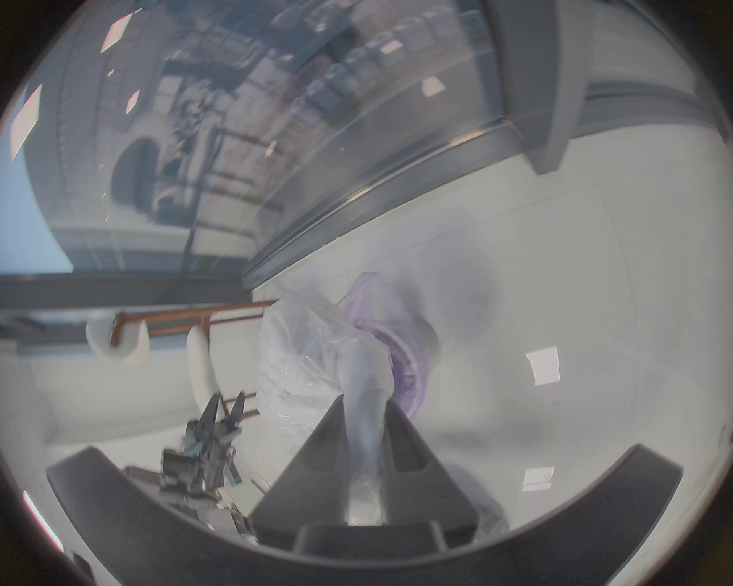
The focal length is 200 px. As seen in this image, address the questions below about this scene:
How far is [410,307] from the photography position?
596mm

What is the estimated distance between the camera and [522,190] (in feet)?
1.306

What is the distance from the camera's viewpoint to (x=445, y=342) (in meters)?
0.542

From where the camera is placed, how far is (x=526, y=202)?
0.397 m

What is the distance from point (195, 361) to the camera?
18.91 inches

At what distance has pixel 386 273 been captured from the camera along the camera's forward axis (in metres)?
0.638

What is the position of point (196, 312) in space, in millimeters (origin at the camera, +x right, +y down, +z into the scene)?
(-548, 58, 520)

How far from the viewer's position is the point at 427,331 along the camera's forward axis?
1.870 ft

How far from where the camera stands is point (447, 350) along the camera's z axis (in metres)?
0.538

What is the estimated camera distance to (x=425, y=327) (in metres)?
0.573
